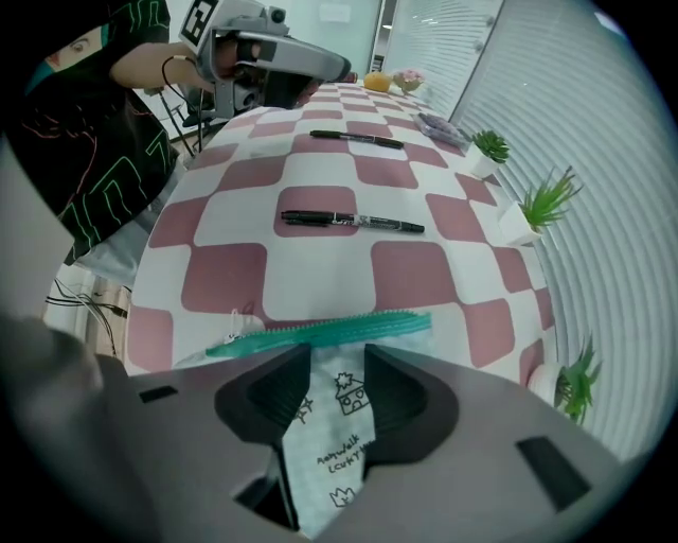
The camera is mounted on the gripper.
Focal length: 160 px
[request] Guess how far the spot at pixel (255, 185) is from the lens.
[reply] 165 millimetres
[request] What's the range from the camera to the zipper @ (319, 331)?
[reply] 109 millimetres
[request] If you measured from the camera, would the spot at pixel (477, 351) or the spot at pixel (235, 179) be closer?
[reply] The spot at pixel (477, 351)
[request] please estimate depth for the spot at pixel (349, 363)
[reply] 107 millimetres
